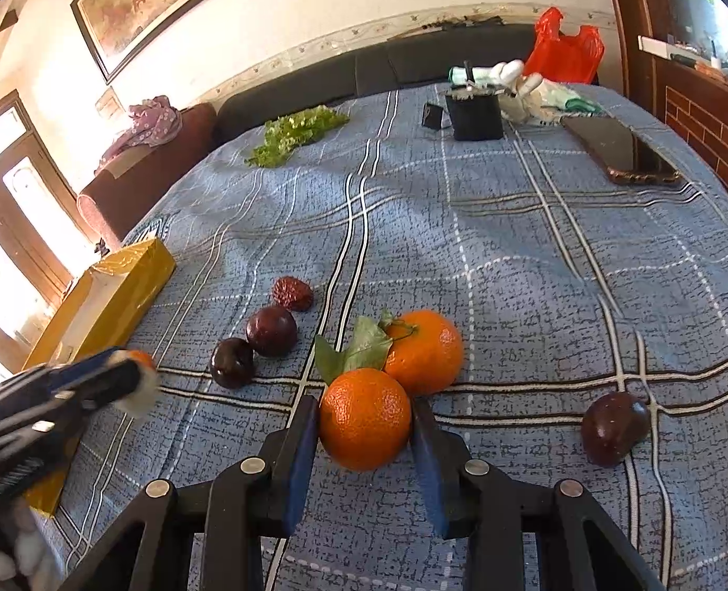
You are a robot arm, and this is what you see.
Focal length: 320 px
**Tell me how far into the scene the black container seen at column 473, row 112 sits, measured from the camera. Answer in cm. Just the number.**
27.0

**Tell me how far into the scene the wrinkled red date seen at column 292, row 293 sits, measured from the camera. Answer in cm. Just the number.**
19.0

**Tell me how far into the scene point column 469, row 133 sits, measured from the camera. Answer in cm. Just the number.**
28.8

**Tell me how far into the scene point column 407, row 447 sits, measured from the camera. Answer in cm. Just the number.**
11.9

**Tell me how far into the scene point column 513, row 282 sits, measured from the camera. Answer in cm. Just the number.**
14.7

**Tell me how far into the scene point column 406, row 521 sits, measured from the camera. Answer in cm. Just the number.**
9.8

